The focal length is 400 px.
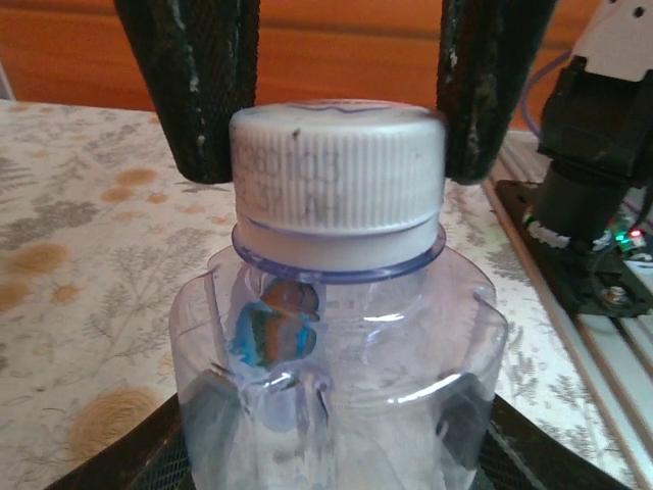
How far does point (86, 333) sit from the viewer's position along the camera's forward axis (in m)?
0.247

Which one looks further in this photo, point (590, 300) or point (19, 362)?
point (590, 300)

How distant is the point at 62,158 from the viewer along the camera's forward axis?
44.4 cm

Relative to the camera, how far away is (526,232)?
0.363 m

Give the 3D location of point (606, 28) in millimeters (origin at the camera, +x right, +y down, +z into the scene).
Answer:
(181, -140, 255)

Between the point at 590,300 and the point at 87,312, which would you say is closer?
the point at 87,312

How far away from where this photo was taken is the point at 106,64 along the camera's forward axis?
23.44 inches

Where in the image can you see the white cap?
(337, 168)

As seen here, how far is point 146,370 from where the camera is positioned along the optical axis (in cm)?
22.9

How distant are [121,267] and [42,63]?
0.510m

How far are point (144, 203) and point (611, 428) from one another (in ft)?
1.290

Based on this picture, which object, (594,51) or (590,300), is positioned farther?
(590,300)

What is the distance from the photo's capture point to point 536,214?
0.349 metres

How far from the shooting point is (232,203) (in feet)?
1.275

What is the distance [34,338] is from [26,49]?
57.1cm

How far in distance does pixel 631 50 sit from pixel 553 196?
11.5 cm

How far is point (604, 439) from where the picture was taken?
0.696 ft

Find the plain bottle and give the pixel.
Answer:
[337,379]

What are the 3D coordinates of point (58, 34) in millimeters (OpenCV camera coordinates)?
(-395, -309, 580)
